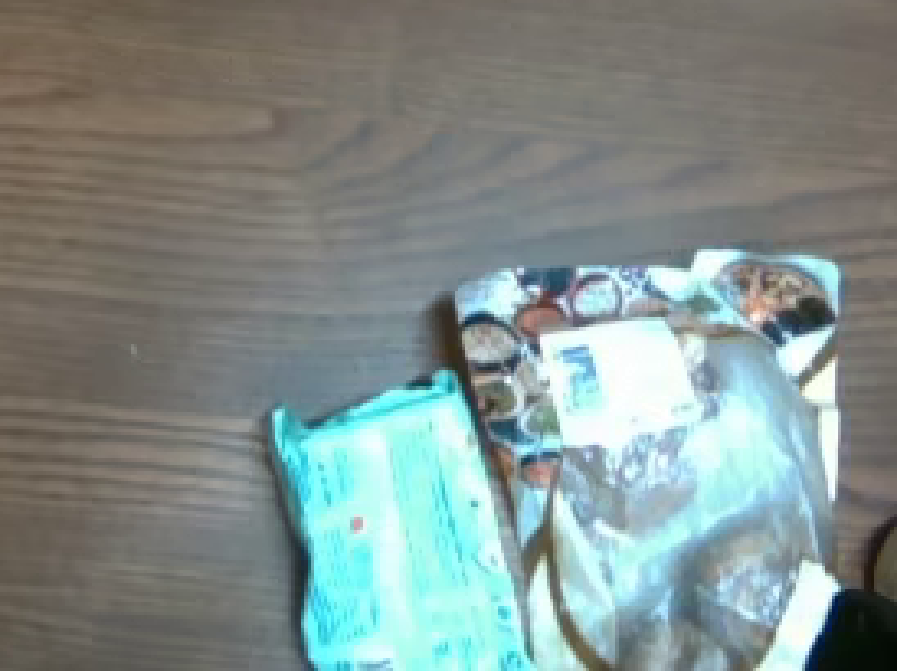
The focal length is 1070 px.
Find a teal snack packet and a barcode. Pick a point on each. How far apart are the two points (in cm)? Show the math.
Teal snack packet: at (414, 639), depth: about 36.0 cm
Barcode: at (581, 378), depth: about 37.3 cm
Gap across the image: about 10.6 cm
Depth gap = 37.3 - 36.0 = 1.3 cm
Distance = sqrt(gap across the image^2 + depth gap^2) = sqrt(10.6^2 + 1.3^2) = 10.7 cm
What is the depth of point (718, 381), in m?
0.377
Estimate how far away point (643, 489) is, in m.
0.370
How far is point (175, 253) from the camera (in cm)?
40.8
